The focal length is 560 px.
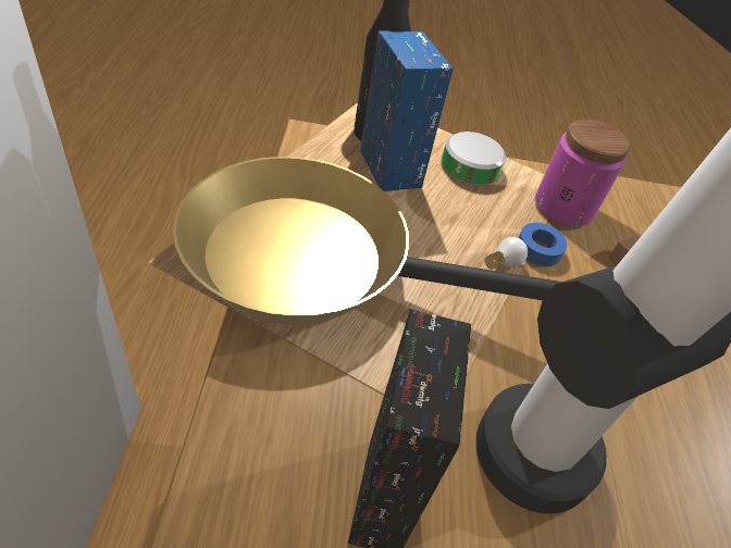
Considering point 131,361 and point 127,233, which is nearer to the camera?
point 131,361

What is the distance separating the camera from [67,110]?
7.487ft

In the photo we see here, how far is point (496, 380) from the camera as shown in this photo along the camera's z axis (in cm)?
54.3

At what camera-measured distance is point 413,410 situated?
11.82 inches

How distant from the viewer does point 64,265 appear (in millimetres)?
952

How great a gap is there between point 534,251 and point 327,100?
2.145 m

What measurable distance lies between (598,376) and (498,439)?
5.89 inches

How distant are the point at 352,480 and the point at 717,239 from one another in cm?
32.4

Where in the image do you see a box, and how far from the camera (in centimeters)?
[404,109], 63.4 centimeters

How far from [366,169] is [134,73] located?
86.21 inches

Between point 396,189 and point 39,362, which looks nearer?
point 396,189

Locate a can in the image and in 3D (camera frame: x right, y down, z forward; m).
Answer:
(473,158), at (0.145, -0.155, 0.739)

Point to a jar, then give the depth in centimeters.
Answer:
[581, 172], 65.9 centimeters

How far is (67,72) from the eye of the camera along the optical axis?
246.6 cm

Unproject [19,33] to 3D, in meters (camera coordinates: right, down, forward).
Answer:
(-0.441, -0.308, 0.741)

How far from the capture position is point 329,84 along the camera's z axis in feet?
8.925

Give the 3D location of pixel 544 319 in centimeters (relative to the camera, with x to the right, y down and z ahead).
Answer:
(12.0, 3.0, 36.9)

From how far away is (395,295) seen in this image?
600 millimetres

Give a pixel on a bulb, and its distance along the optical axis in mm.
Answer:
(508, 253), 629 mm

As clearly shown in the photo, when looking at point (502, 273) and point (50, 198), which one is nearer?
point (502, 273)

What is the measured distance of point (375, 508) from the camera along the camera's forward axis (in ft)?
1.203
